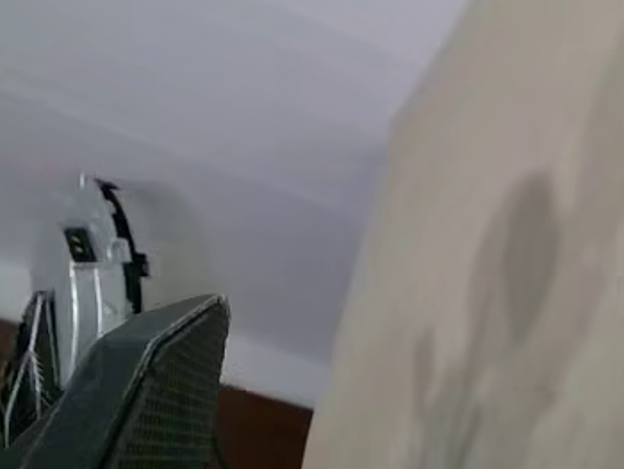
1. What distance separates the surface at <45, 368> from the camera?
256mm
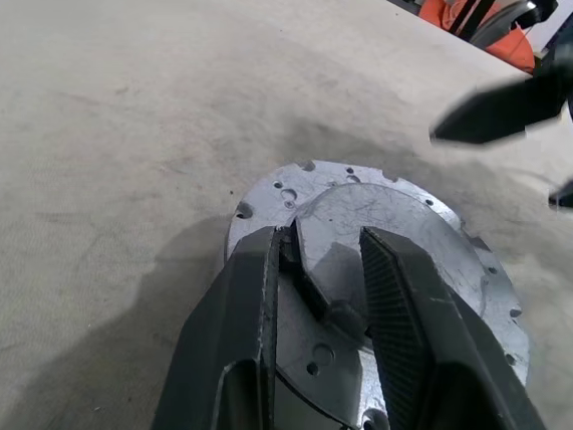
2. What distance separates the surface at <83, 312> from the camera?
108mm
